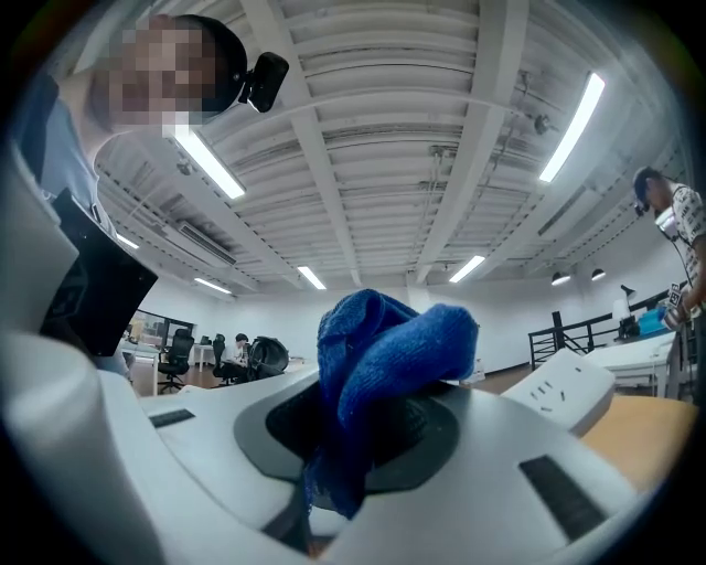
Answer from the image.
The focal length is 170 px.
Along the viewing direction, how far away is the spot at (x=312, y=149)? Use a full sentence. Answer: The image puts the spot at (x=312, y=149) at a depth of 4.2 feet.
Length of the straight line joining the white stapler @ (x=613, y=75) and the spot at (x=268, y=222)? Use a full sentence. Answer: I'd need a view that shows the white stapler, and this one doesn't.
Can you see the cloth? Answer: yes
